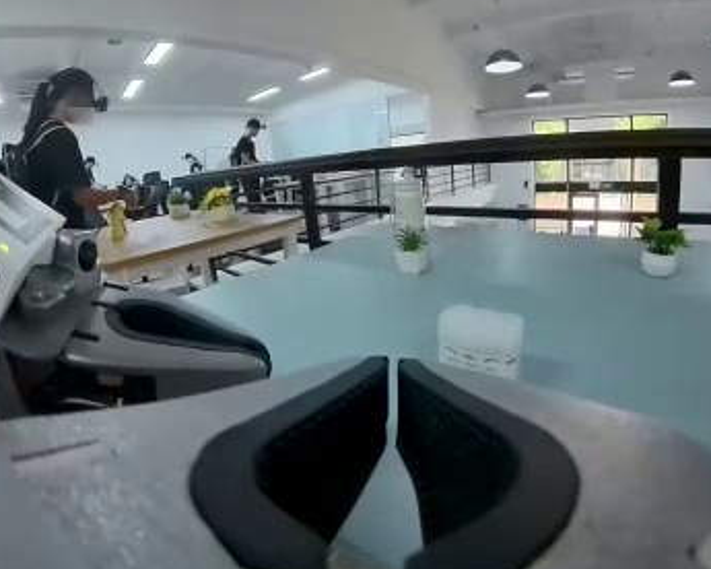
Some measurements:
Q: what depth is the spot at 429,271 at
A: 60.2cm
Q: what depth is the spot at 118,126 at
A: 448.4cm
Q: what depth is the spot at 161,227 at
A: 146.6cm
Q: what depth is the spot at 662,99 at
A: 335.0cm
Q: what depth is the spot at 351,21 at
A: 306.3cm
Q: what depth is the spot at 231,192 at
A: 148.5cm
